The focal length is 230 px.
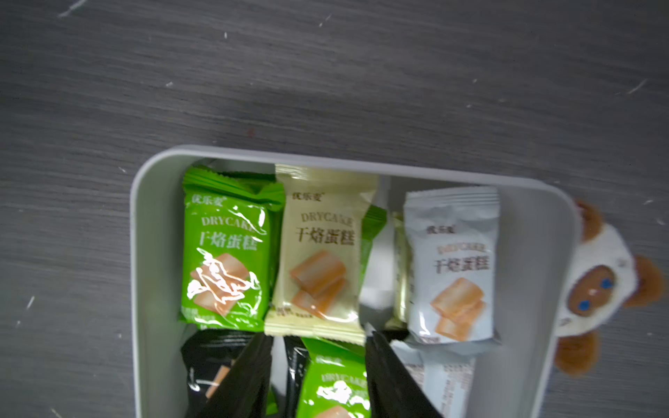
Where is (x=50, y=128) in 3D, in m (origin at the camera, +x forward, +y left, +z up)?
(0.141, 0.166, 0.046)

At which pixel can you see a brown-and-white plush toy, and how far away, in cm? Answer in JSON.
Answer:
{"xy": [597, 282], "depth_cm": 12.6}

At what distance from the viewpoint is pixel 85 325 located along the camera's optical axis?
160mm

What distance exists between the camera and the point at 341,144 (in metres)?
0.15

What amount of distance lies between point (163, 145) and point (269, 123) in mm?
66

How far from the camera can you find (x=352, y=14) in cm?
13.6

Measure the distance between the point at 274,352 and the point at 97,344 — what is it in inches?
4.91

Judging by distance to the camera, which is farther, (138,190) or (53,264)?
(53,264)

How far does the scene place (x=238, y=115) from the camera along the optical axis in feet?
0.47

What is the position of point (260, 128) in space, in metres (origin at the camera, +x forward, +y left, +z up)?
(0.144, 0.040, 0.047)

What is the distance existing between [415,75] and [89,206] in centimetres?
21.7

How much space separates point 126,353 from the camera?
16.4 cm

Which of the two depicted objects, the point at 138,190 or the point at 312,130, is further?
the point at 312,130

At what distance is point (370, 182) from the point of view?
0.12 meters

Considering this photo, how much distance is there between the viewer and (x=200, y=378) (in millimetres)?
123

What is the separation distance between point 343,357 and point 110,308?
0.16 metres

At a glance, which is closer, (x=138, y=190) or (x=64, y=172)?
(x=138, y=190)

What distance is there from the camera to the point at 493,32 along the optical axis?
139 millimetres
